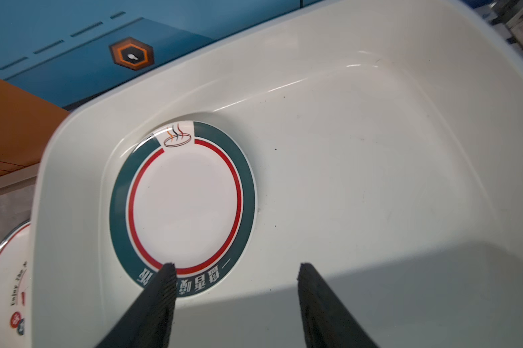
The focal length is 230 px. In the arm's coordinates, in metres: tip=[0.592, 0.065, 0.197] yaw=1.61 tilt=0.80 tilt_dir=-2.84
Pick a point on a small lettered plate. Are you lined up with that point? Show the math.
Small lettered plate: pixel (184, 195)
Going straight down, the gripper lands at: (274, 239)
Gap right in the image ≈ -0.113 m
Gap up in the image ≈ 0.051 m
Image right, in the arm's axes = (cos(yaw), sin(yaw)) = (cos(1.61), sin(1.61)) = (-0.039, 0.999)
Image up, in the arm's axes = (-sin(yaw), cos(yaw)) = (-0.999, -0.039)
Move = gap right × image right + gap up × image up = -0.113 × (-0.039, 0.999) + 0.051 × (-0.999, -0.039) = (-0.047, -0.115) m
Goal = tip + move = (0.592, 0.065) + (-0.047, -0.115) = (0.545, -0.050) m
Distance to move = √((-0.047)² + (-0.115)²) = 0.124 m
Lined up (within 0.02 m)? 0.124 ≥ 0.02, so no
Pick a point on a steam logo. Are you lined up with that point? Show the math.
Steam logo: pixel (180, 138)
Going straight down, the gripper lands at: (274, 239)
Gap right in the image ≈ -0.119 m
Gap up in the image ≈ 0.123 m
Image right, in the arm's axes = (cos(yaw), sin(yaw)) = (cos(1.61), sin(1.61)) = (-0.039, 0.999)
Image up, in the arm's axes = (-sin(yaw), cos(yaw)) = (-0.999, -0.039)
Move = gap right × image right + gap up × image up = -0.119 × (-0.039, 0.999) + 0.123 × (-0.999, -0.039) = (-0.118, -0.124) m
Goal = tip + move = (0.592, 0.065) + (-0.118, -0.124) = (0.474, -0.059) m
Distance to move = √((-0.118)² + (-0.124)²) = 0.171 m
Lined up (within 0.02 m)? 0.171 ≥ 0.02, so no
